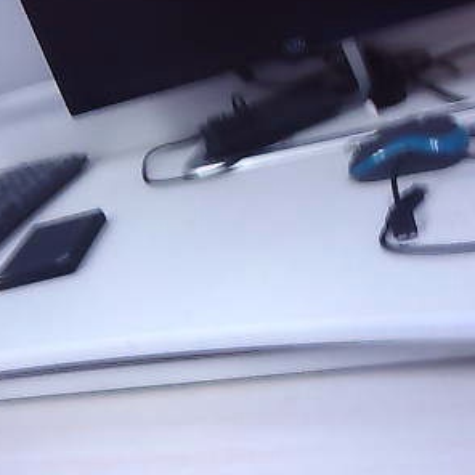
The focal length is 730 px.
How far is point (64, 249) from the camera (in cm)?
67.0
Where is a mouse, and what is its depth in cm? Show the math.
Pixel: (429, 143)
Edge pixels: (350, 159), (468, 135)
Apparent span = √((468 - 350)² + (159 - 135)²) = 120 px
True span ≈ 9.3 cm
Depth = focal length × true span / apparent span = 730 × 9.3 / 120 = 56.6 cm
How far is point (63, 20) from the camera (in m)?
0.760
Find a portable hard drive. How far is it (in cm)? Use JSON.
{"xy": [53, 247], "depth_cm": 68.2}
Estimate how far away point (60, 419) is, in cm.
56.6
